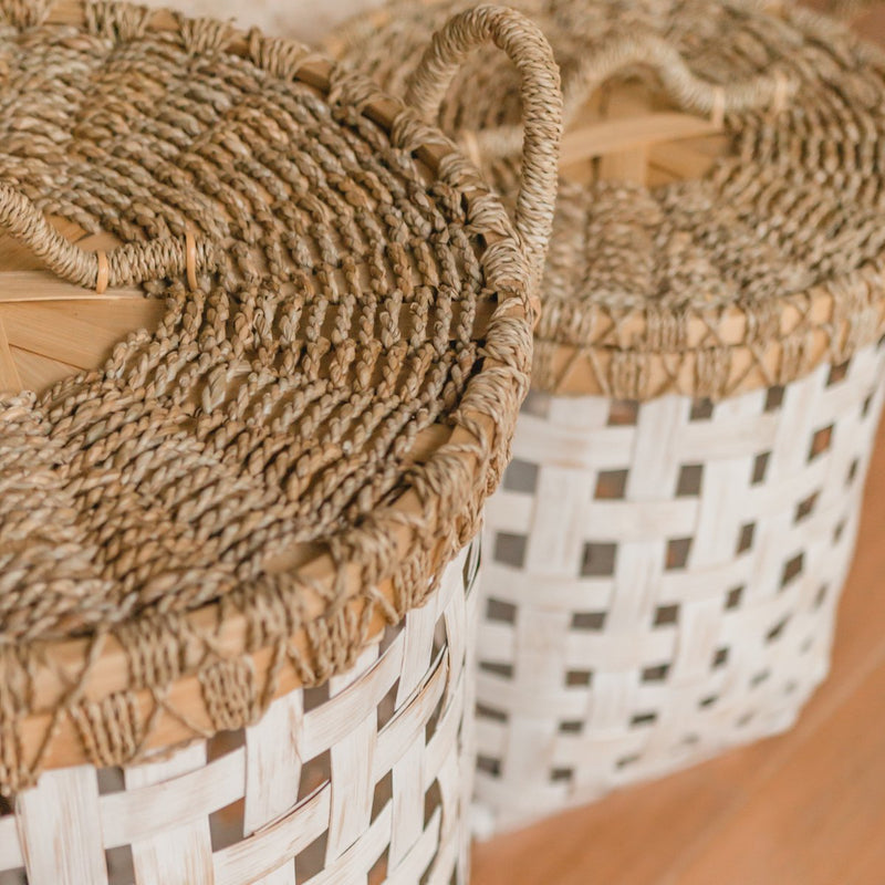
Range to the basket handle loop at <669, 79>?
87.0 centimetres
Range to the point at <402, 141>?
69.9 centimetres
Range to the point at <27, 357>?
64.7 centimetres
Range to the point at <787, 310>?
77.1 centimetres
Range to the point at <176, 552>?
57.0 centimetres
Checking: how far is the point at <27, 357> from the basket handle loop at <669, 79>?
38.5 centimetres
